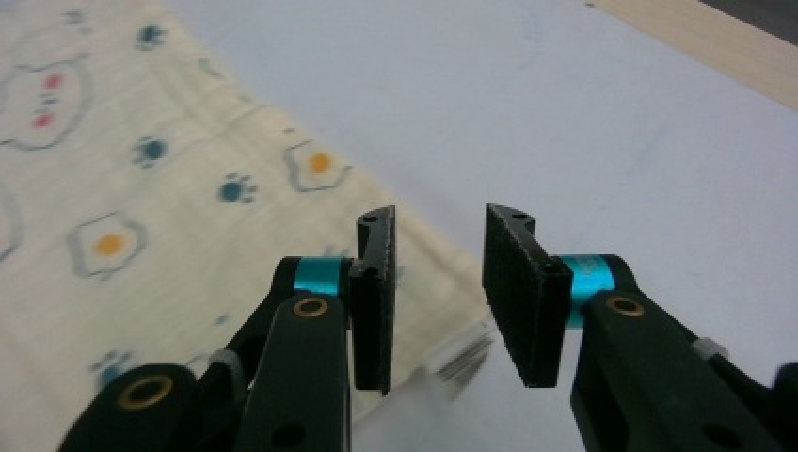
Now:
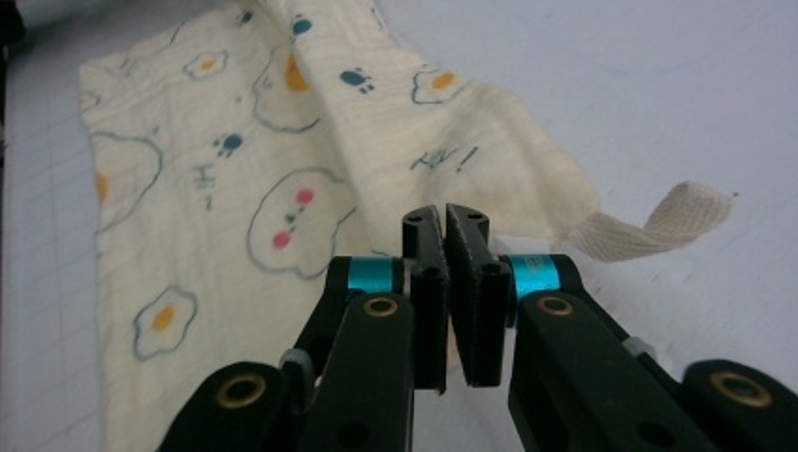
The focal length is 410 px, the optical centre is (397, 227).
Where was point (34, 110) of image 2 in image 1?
out of view
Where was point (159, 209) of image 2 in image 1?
out of view
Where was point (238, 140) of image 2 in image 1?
out of view
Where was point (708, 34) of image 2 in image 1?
[405, 161]
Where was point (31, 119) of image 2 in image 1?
out of view
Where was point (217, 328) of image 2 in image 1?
out of view
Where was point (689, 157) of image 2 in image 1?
hidden
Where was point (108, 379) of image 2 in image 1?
out of view
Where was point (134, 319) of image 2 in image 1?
out of view
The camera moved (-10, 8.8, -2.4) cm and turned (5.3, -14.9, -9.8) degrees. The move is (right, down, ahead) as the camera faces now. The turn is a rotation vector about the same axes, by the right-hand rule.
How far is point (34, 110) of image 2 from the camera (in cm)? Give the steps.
In image 1: out of view, so can't triangulate
Depth by eye ~ 27.3 cm
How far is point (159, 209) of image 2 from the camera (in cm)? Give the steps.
In image 1: out of view, so can't triangulate
Depth by eye ~ 20.3 cm
